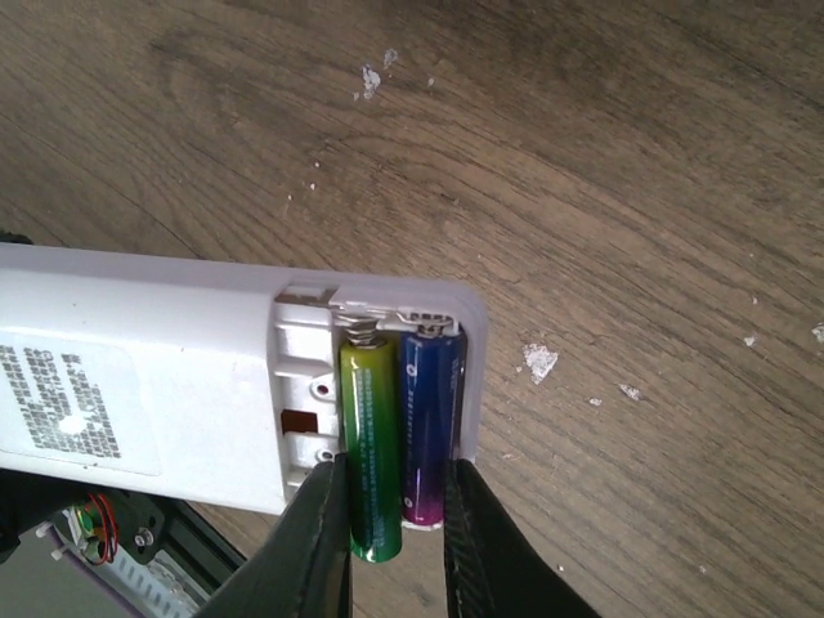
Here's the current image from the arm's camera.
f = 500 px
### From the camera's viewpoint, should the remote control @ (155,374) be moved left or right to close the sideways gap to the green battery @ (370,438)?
right

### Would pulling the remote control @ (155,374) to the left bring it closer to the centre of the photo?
no

